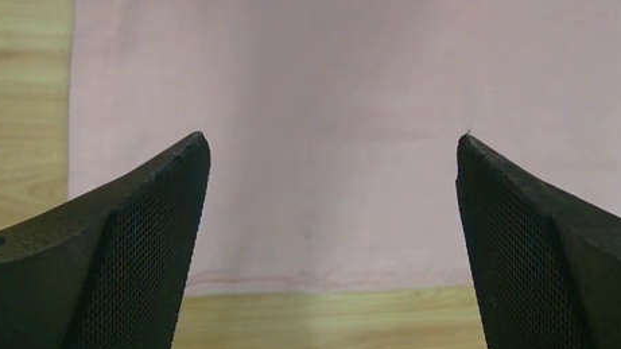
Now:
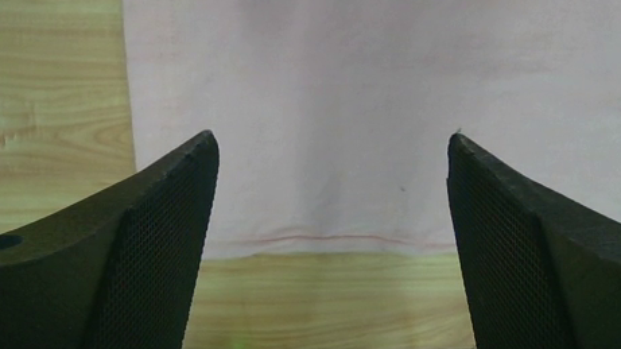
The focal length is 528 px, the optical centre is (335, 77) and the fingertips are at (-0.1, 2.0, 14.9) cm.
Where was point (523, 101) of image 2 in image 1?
[408, 162]
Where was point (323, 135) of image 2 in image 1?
[242, 190]
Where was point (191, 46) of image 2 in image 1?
[132, 108]
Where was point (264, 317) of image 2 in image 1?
out of view
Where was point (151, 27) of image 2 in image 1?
[96, 89]
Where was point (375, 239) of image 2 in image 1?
[283, 280]
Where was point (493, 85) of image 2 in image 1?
[384, 149]
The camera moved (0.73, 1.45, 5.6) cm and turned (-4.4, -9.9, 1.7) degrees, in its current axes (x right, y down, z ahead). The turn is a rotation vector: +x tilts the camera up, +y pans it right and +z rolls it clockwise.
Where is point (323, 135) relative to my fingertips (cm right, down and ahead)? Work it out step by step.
In image 1: (242, 190)
Lens distortion: small, but there's too little parallax to triangulate reliably
Depth by eye ≈ 29.1 cm
Right of the camera = (x − centre x) × depth ÷ focal length = (323 − 335) × 29.1 ÷ 528 = -0.7 cm
Down from the camera = (y − centre y) × depth ÷ focal length = (135 − 77) × 29.1 ÷ 528 = 3.2 cm
Offset = (right, down, depth) − fingertips = (-0.7, 3.2, 29.1) − (-0.1, 2.0, 14.9) = (-0.6, 1.2, 14.2) cm
Is that point where the fingertips would close? no
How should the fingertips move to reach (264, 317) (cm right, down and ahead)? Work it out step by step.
In image 1: out of view, so can't triangulate
Depth by eye ≈ 34.0 cm
Right of the camera = (x − centre x) × depth ÷ focal length = (264 − 335) × 34.0 ÷ 528 = -4.6 cm
Down from the camera = (y − centre y) × depth ÷ focal length = (317 − 77) × 34.0 ÷ 528 = 15.5 cm
Offset = (right, down, depth) − fingertips = (-4.6, 15.5, 34.0) − (-0.1, 2.0, 14.9) = (-4.5, 13.5, 19.1) cm
Is that point where the fingertips would close? no
